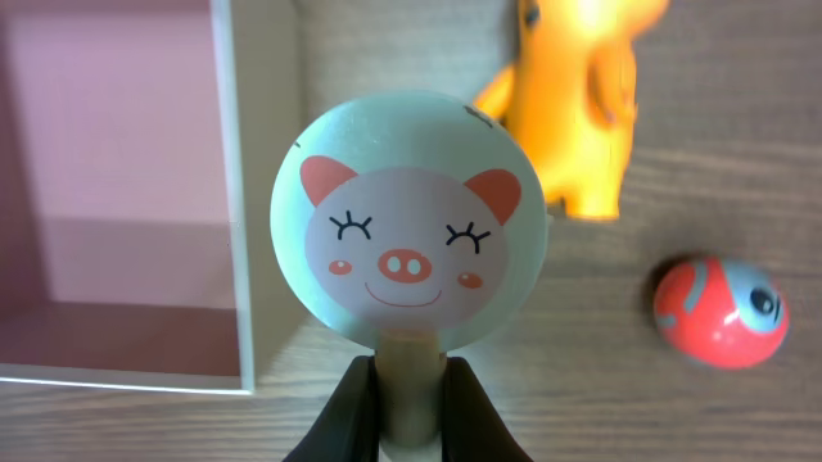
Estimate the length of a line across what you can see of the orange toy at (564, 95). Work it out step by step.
Physical size ≈ 7.2 cm
Opposite edges: (495, 79), (636, 112)
Apparent size = √((636 - 495)² + (112 - 79)²) = 145 px
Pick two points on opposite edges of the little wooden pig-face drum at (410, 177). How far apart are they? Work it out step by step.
Physical size ≈ 4.8 cm
Opposite edges: (405, 330), (413, 91)
Apparent size = √((413 - 405)² + (330 - 91)²) = 239 px
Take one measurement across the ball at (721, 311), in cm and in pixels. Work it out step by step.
Physical size ≈ 5.5 cm
Opposite edges: (699, 361), (743, 262)
Apparent size = √((743 - 699)² + (361 - 262)²) = 108 px
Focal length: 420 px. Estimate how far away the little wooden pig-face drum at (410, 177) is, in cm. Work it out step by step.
Distance from the camera = focal length × physical size / apparent size = 420 × 4.8 / 239 = 8.4 cm
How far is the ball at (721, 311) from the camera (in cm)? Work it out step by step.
Distance from the camera = focal length × physical size / apparent size = 420 × 5.5 / 108 = 21.4 cm
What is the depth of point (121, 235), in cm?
27.5
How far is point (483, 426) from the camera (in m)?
0.062
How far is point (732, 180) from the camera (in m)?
0.237
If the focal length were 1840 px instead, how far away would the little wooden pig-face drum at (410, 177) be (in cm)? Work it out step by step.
Distance from the camera = focal length × physical size / apparent size = 1840 × 4.8 / 239 = 37.0 cm
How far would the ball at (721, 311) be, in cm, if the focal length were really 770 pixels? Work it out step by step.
Distance from the camera = focal length × physical size / apparent size = 770 × 5.5 / 108 = 39.2 cm
